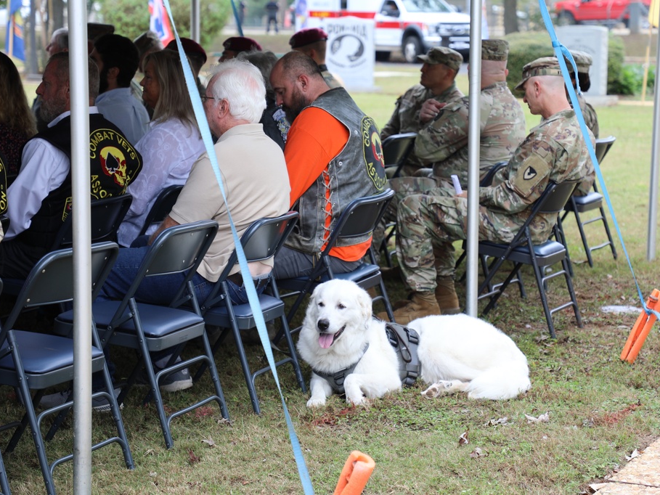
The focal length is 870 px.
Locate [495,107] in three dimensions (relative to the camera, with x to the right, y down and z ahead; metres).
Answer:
(1.15, -0.97, 6.03)

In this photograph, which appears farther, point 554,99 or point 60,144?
point 554,99

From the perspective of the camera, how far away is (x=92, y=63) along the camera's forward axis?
15.5 ft

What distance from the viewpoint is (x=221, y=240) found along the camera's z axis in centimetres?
399

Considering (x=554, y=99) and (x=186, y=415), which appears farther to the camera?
(x=554, y=99)

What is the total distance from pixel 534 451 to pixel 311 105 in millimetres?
2104

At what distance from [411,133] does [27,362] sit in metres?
4.04

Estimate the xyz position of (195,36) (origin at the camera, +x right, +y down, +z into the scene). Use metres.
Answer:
(-1.44, -2.26, 9.26)

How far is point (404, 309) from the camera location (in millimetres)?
5492

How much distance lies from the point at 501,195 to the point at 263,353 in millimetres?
1666

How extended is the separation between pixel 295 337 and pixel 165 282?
1476 millimetres

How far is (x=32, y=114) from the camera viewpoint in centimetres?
531

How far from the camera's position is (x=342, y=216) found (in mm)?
4400

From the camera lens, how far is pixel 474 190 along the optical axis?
475cm

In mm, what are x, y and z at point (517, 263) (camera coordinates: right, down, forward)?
(1223, 107, 5679)

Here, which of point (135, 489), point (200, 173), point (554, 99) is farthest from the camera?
point (554, 99)

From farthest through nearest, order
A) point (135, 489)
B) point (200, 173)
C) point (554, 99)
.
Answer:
point (554, 99)
point (200, 173)
point (135, 489)

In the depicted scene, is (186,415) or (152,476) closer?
(152,476)

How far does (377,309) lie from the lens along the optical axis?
5833mm

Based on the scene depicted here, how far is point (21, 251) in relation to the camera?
4.34m

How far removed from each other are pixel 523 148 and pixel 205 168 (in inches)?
80.2

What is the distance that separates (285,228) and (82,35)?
1624 millimetres

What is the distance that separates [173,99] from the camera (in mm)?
4804
